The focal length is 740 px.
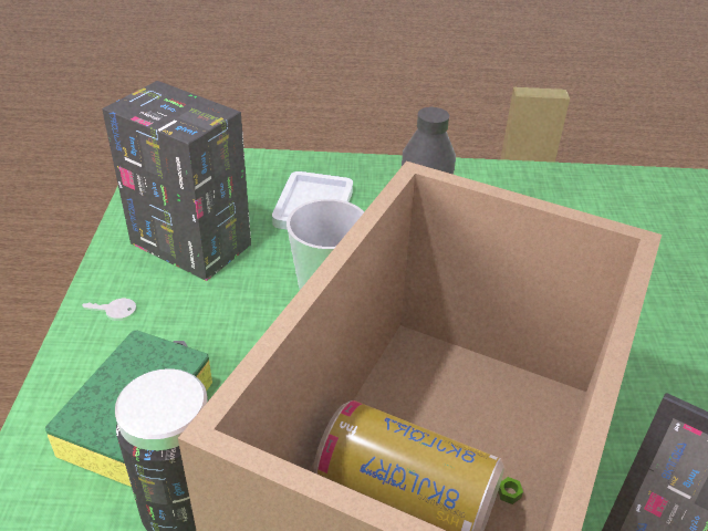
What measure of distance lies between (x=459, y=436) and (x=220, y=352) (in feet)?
0.725

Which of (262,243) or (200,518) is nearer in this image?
(200,518)

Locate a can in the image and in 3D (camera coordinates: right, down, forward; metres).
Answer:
(409,468), at (0.037, 0.136, 0.497)

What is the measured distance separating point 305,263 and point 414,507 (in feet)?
0.805

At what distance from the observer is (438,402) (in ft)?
2.033

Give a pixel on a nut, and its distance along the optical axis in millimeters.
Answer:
[508,496], 544 millimeters

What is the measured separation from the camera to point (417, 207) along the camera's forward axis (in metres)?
0.598

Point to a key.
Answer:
[115,309]

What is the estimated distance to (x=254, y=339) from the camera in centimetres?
67.3

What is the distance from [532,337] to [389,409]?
13.5 centimetres

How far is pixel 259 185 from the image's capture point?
85.8cm

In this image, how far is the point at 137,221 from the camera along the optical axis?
73.9 cm

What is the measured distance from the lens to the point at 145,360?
60.4 centimetres

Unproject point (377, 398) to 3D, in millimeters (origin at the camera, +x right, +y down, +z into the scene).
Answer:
(20, 111, 621)

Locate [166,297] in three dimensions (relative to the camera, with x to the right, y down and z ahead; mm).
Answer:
(-178, 30, 712)

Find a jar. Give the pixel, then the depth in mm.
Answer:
(156, 445), 449 mm

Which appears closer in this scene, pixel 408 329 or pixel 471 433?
pixel 471 433

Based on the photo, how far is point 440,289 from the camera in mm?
638

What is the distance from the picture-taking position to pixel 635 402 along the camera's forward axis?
0.629 meters

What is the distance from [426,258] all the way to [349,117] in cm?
225.2

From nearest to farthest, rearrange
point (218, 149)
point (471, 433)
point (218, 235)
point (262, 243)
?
point (471, 433) → point (218, 149) → point (218, 235) → point (262, 243)
